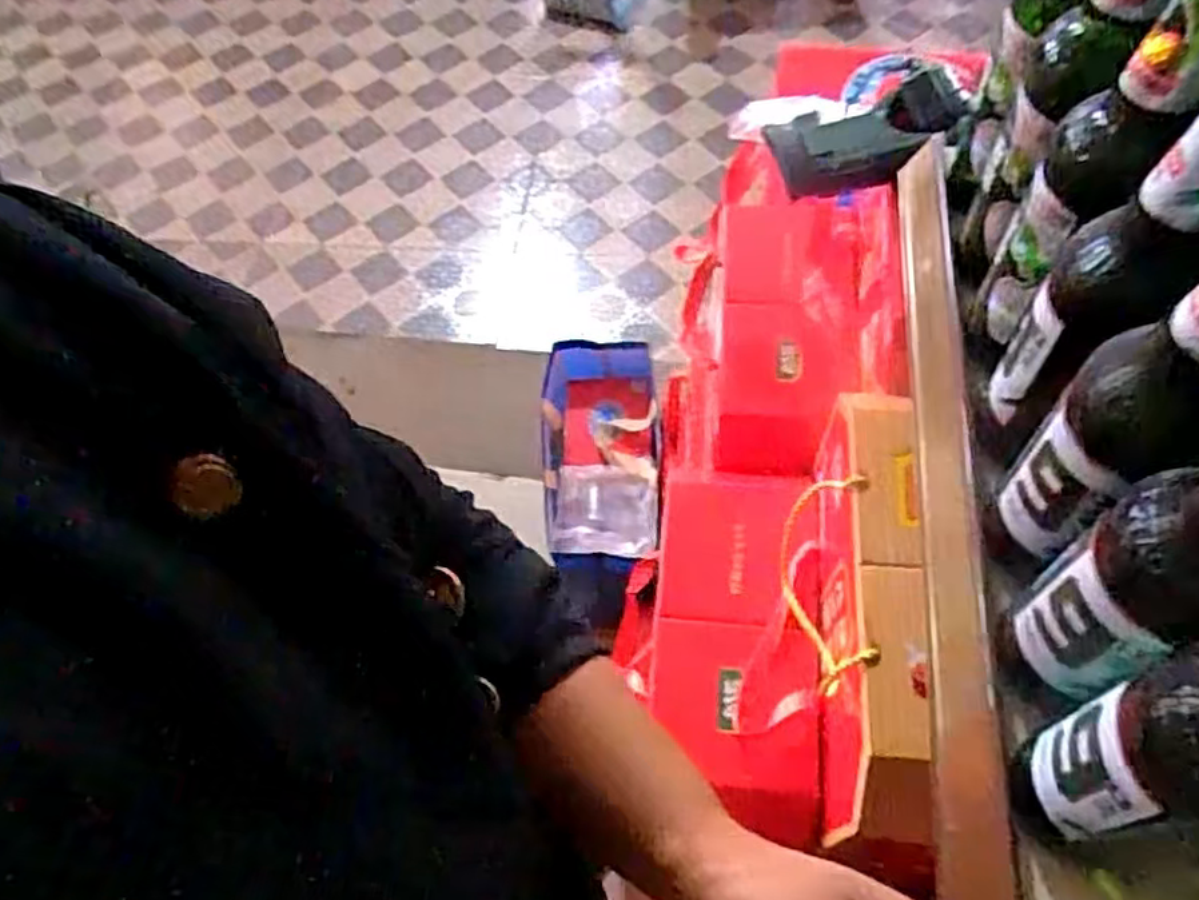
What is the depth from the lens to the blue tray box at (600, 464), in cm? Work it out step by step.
Opposite edges: (600, 342), (600, 556)
True size across the line of sight ≈ 32.6 cm
Size in the image = 556 - 342 = 214 px
Focal length ≈ 860 px
Depth = focal length × true size / size in the image = 860 × 32.6 / 214 = 131.0 cm
